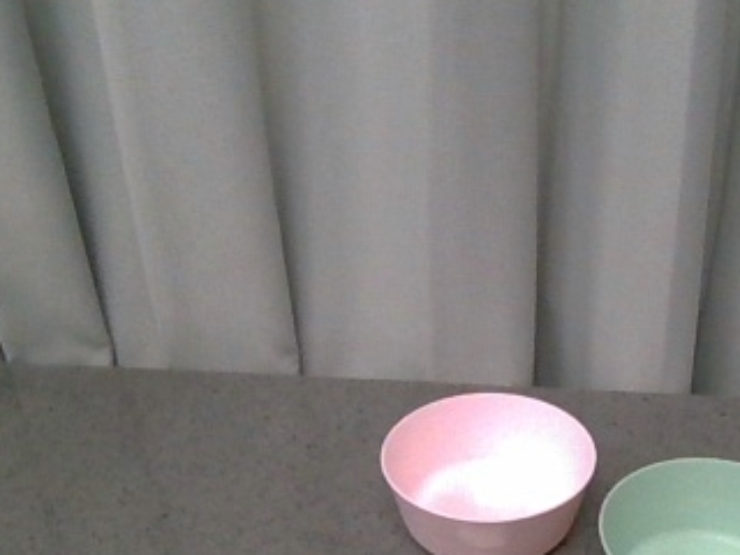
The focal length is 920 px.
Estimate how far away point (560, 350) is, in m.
0.666
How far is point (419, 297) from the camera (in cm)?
62.8
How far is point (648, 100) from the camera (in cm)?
55.0
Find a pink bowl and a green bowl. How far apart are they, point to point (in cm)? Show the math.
Pink bowl: at (489, 470), depth ~ 56.6 cm
Green bowl: at (731, 553), depth ~ 50.1 cm
Offset in the image plane ~ 13.8 cm
Depth offset = 56.6 - 50.1 = 6.5 cm
Distance = sqrt(offset in the image plane**2 + depth offset**2) = sqrt(13.8**2 + 6.5**2) = 15.3 cm
